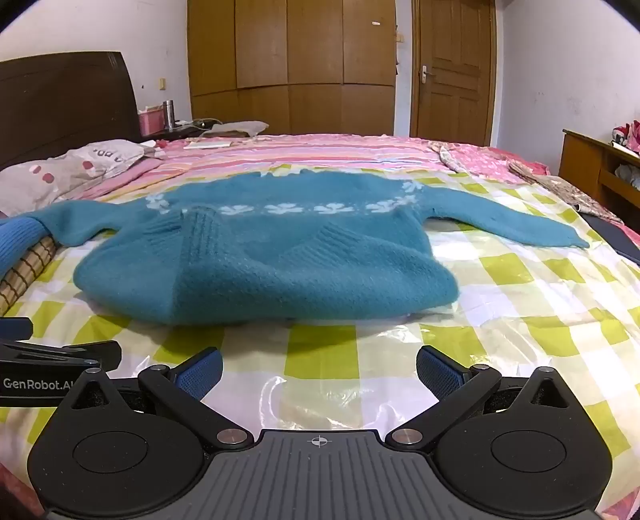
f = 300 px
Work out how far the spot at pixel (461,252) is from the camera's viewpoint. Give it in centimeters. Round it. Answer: roughly 35 centimeters
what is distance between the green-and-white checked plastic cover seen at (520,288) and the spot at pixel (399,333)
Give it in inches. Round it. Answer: roughly 7 inches
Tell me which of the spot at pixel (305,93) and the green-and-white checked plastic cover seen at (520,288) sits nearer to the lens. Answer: the green-and-white checked plastic cover seen at (520,288)
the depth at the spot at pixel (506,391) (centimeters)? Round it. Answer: roughly 7 centimeters
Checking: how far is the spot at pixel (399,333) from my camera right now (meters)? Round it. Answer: roughly 0.24 meters
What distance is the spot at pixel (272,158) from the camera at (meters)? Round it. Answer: roughly 0.83 meters
